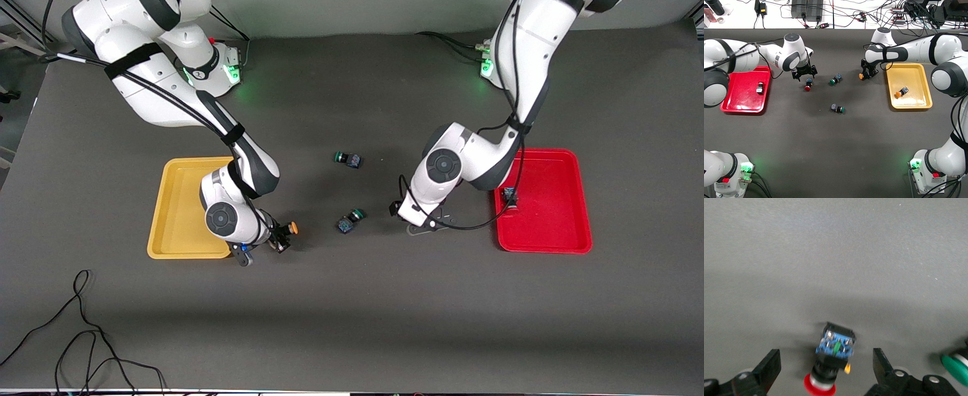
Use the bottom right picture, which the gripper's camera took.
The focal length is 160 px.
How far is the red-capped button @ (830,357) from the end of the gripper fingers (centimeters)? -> 0.4
